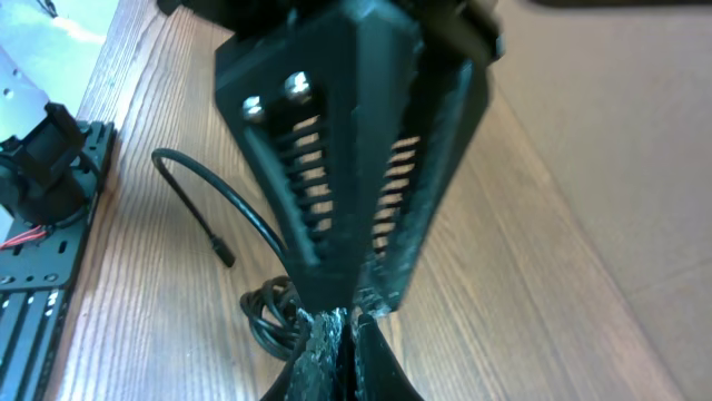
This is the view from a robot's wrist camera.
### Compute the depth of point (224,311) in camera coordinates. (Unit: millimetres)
Point (224,311) sits about 416 mm away.

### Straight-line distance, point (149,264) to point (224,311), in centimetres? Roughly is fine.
About 11 cm.

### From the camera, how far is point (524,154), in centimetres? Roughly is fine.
It's about 71 cm away.

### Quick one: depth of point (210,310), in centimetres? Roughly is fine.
Somewhere near 41 cm.

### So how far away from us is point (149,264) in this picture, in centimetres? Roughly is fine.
Looks like 43 cm.

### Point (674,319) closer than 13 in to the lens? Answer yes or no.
no

